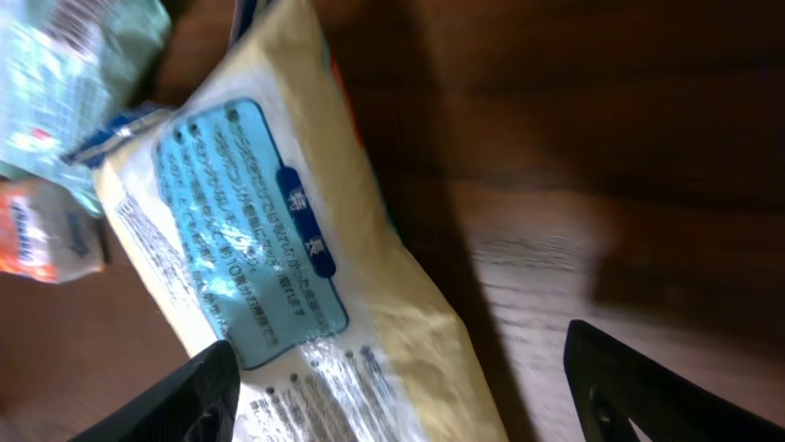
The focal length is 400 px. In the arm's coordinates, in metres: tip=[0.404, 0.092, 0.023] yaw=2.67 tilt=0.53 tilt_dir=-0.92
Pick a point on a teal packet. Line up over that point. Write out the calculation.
Teal packet: at (80, 44)
Where the gripper would land: (392, 361)
Offset right in the picture ≈ -0.122 m
Offset up in the picture ≈ 0.084 m
Picture right, in the arm's axes = (cos(yaw), sin(yaw)) = (cos(2.67), sin(2.67)) = (-0.891, 0.454)
Picture up, in the arm's axes = (-sin(yaw), cos(yaw)) = (-0.454, -0.891)
Move = offset right × picture right + offset up × picture up = -0.122 × (-0.891, 0.454) + 0.084 × (-0.454, -0.891) = (0.071, -0.130) m
New position = tip + move = (0.404, 0.092) + (0.071, -0.130) = (0.475, -0.038) m
Length of the move = √(0.071² + (-0.130)²) = 0.148 m
Lined up before the move (within 0.02 m)? 0.148 ≥ 0.02, so no
